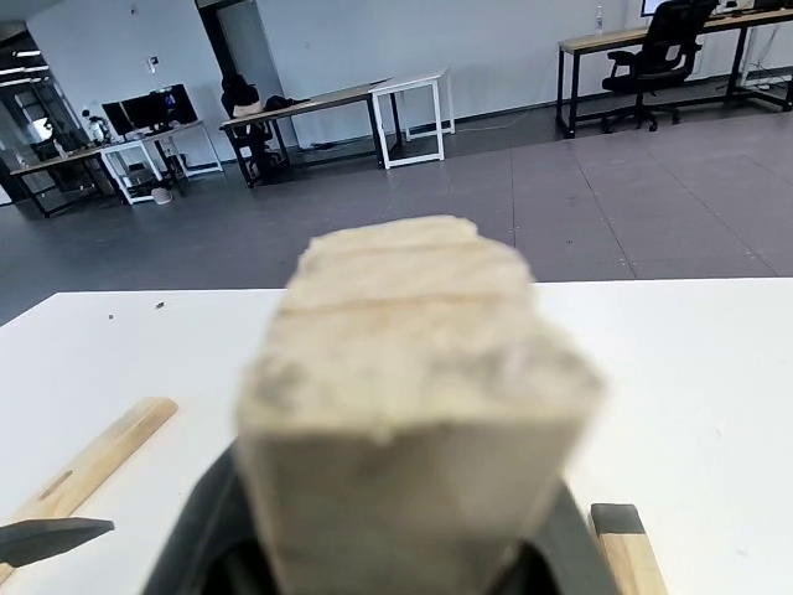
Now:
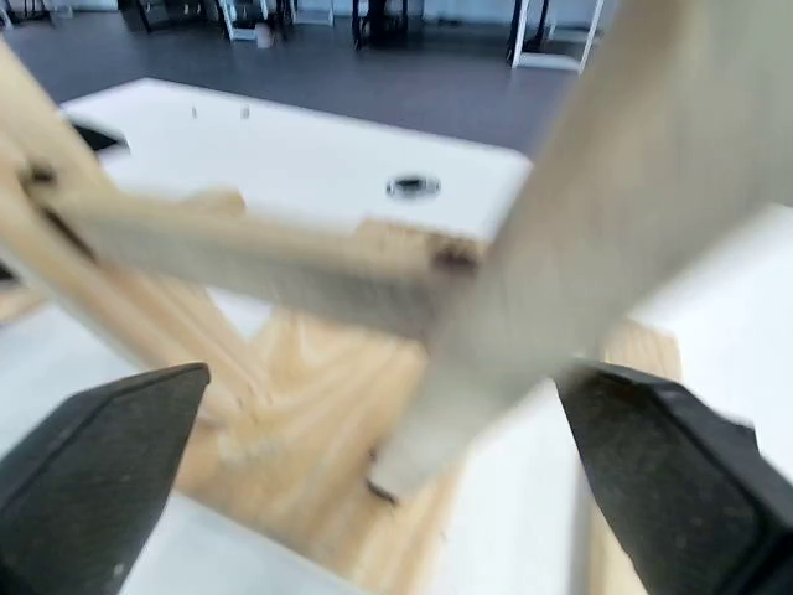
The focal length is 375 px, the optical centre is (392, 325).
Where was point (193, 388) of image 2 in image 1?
on the gripper
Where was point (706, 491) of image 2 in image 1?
on the gripper
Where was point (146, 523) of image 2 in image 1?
on the gripper
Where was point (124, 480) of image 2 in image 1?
on the gripper
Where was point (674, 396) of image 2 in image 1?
on the gripper
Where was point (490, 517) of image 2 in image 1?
out of view
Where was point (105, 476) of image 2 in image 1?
on the gripper
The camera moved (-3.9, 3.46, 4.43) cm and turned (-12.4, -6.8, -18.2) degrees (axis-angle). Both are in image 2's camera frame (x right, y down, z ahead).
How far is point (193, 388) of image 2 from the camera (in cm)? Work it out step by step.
Match in image 1: it moves with the camera, so can't triangulate
Depth by eye ≈ 9.3 cm
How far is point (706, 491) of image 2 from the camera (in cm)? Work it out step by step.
Match in image 1: it moves with the camera, so can't triangulate
Depth by eye ≈ 5.5 cm
